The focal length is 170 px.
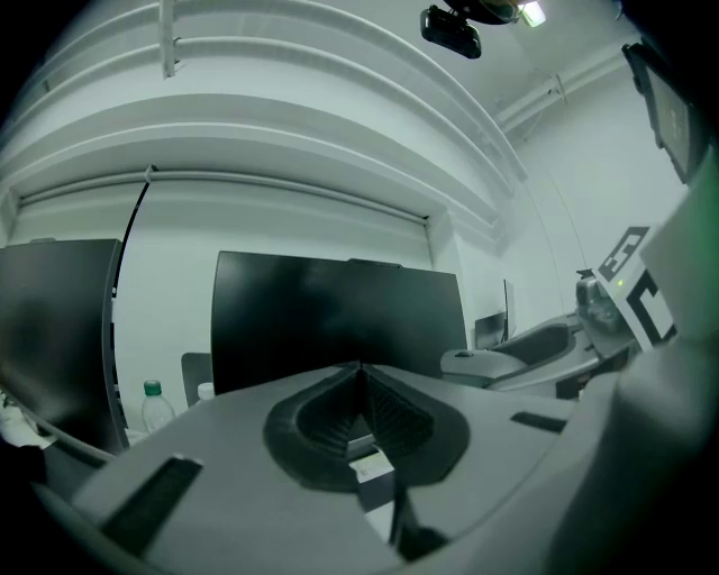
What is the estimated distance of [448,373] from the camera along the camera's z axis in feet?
0.452

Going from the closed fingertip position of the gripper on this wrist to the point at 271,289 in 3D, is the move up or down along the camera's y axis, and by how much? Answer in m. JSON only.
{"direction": "up", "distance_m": 0.048}

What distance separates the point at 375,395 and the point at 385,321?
8.28 inches

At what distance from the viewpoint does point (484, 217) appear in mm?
1466

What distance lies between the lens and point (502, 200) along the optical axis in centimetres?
141.4

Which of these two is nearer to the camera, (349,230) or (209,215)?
(209,215)

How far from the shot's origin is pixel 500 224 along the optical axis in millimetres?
1460

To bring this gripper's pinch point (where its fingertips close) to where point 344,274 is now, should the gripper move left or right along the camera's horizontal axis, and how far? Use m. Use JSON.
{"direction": "left", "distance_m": 0.034}

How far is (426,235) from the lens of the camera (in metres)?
1.198

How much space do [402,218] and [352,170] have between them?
1.652 ft

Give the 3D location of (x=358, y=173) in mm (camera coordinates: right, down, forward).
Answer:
(-6, -564, 765)

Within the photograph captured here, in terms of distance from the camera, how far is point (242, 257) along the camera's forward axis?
0.689 ft

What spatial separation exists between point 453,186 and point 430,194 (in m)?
0.341

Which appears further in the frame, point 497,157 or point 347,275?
point 497,157

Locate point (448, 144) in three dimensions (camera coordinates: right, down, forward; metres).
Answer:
(0.840, -1.337, 1.223)

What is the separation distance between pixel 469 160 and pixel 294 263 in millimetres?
2131

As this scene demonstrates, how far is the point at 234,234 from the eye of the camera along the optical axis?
595 mm

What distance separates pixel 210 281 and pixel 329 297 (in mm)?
586

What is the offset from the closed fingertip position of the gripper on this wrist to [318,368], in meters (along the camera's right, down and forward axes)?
(-0.066, 0.065, 0.111)

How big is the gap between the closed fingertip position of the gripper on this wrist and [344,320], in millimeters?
151

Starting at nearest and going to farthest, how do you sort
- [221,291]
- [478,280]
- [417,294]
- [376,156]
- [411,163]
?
[221,291] → [417,294] → [376,156] → [411,163] → [478,280]

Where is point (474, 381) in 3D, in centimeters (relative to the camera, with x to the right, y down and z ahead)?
(10.0, 8.4, 12.0)

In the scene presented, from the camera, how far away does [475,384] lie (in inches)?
4.65

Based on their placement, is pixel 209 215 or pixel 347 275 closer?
pixel 347 275

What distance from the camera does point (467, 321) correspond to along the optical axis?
0.902 m

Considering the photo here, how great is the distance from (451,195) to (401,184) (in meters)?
0.640

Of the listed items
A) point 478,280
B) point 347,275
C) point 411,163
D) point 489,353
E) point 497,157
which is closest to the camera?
point 489,353
